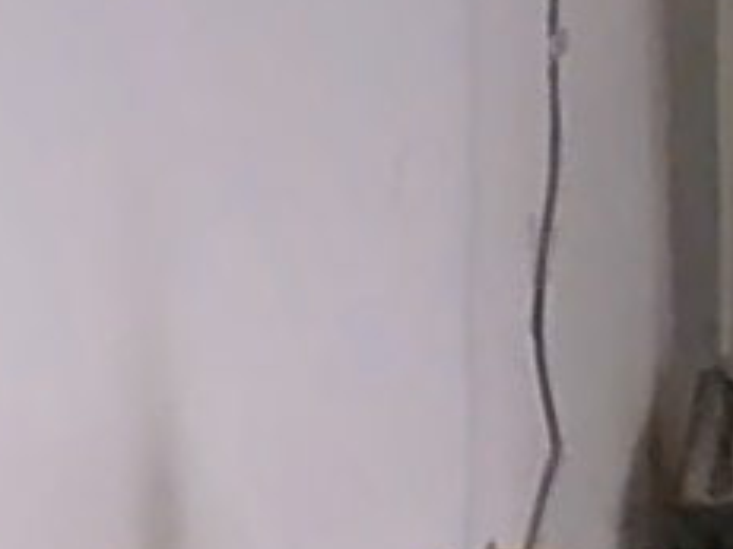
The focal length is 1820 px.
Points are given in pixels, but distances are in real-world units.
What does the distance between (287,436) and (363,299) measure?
0.353 feet

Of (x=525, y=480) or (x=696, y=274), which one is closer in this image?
(x=525, y=480)

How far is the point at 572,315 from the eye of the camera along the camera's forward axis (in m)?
2.02

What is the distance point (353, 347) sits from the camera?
117.2cm

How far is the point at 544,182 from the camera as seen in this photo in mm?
1221

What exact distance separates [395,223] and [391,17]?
141 millimetres

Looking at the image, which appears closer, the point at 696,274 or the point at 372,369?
the point at 372,369

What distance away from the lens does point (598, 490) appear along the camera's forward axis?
204.3cm

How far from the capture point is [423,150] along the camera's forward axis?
3.978ft

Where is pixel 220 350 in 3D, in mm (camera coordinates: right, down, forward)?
(-95, 49, 1179)

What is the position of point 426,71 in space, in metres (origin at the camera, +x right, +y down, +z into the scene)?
(0.040, -0.134, 1.203)

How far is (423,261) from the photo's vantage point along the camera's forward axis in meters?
1.22

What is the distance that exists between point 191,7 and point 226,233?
15.3 cm

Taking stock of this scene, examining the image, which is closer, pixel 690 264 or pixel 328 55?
pixel 328 55

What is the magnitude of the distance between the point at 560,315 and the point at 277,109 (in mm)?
849

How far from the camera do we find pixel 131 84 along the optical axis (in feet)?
3.98

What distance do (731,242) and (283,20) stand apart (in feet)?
5.52

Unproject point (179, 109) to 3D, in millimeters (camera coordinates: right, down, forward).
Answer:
(-126, -111, 1219)

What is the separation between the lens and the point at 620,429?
2.06 meters

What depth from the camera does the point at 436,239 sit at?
1.22 m

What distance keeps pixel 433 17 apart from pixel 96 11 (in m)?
0.22
